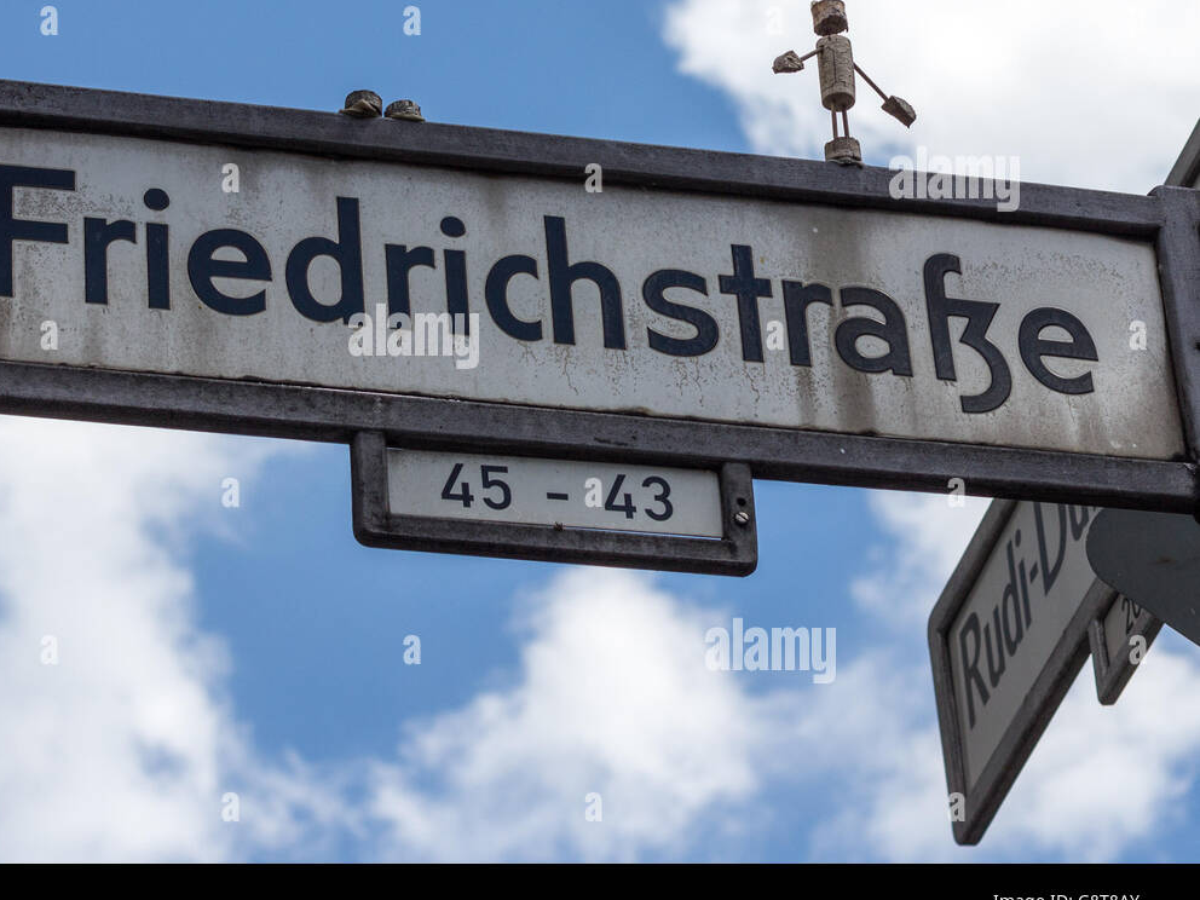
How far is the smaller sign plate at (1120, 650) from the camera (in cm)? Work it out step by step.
Opposite edges: (1154, 615), (1098, 701)
Actual size: about 20.7 cm
Size in pixels = sqrt((1154 - 1098)^2 + (701 - 615)^2) = 103 px
Focal length: about 2740 px
Depth = focal length * actual size / size in pixels = 2740 * 20.7 / 103 = 550.7 cm
